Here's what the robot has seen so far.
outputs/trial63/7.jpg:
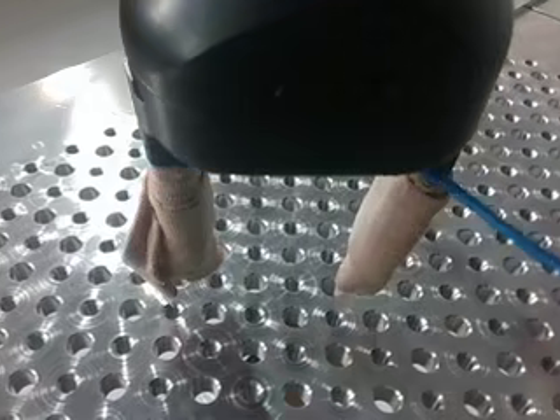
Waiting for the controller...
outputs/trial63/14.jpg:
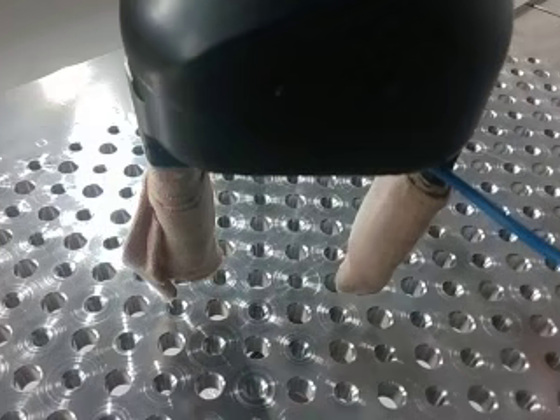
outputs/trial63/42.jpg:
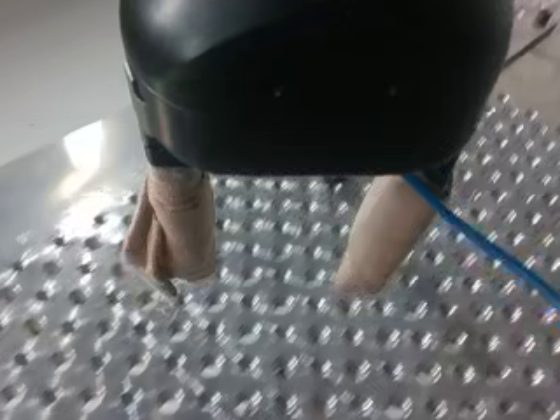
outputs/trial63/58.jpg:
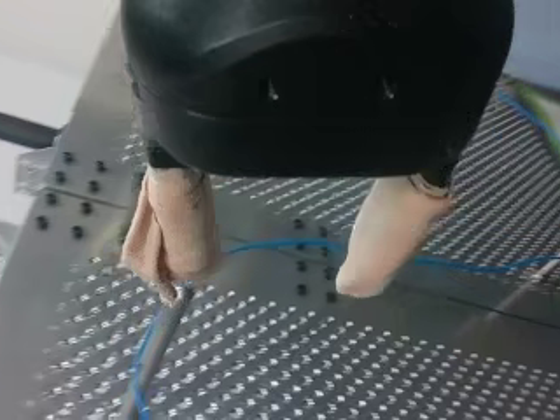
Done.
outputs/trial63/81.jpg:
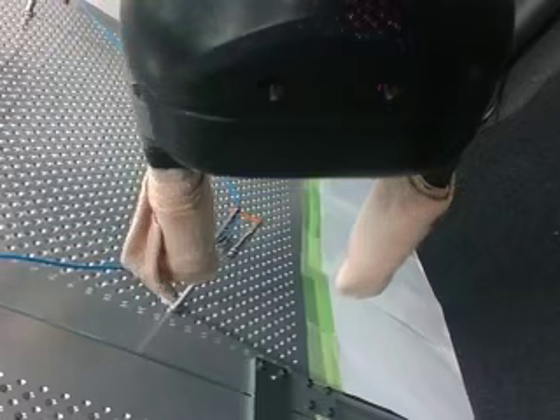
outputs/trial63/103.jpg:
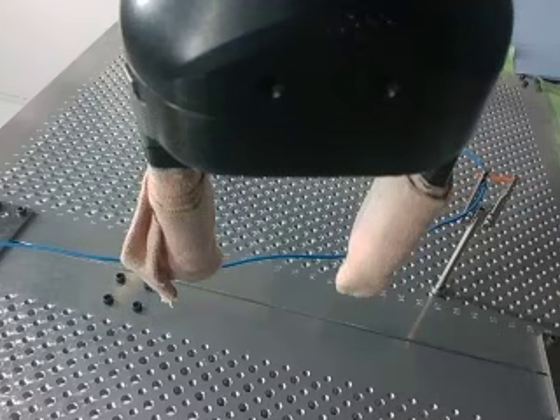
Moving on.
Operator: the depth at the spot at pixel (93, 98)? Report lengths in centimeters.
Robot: 79.8 cm
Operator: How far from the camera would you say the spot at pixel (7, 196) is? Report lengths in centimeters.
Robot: 61.5 cm
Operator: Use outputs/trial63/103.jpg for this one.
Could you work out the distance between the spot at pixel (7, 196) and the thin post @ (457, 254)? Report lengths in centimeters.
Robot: 51.2 cm
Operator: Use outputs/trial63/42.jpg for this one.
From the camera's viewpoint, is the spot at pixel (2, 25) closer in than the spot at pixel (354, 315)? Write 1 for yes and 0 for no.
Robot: 0
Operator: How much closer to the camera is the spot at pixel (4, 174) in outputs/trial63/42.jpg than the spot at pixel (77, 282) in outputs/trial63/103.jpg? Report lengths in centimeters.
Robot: 27.9 cm
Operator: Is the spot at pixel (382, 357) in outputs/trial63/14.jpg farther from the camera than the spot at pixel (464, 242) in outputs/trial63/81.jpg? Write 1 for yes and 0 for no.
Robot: 0
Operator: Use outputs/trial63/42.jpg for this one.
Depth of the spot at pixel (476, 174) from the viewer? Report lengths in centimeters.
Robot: 29.2 cm
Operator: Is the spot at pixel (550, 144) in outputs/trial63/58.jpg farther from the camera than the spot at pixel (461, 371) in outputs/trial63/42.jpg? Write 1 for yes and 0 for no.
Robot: 1
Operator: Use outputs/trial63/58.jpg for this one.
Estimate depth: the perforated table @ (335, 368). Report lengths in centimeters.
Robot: 46.3 cm
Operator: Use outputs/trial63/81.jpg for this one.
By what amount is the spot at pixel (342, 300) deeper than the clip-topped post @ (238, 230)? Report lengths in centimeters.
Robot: 28.0 cm
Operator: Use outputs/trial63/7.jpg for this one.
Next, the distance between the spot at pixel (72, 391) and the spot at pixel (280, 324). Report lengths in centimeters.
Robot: 7.0 cm
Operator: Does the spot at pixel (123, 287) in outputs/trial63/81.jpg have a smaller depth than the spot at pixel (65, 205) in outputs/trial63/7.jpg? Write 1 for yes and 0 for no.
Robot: 0
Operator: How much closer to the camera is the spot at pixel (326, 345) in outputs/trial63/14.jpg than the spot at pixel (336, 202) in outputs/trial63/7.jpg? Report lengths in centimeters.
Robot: 5.1 cm
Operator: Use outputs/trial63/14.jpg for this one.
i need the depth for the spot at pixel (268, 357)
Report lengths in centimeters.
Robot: 17.3 cm
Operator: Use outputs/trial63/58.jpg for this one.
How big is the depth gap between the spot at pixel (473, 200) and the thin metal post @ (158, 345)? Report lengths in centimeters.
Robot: 48.0 cm
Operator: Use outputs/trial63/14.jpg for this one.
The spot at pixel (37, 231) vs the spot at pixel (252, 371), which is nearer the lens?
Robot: the spot at pixel (252, 371)
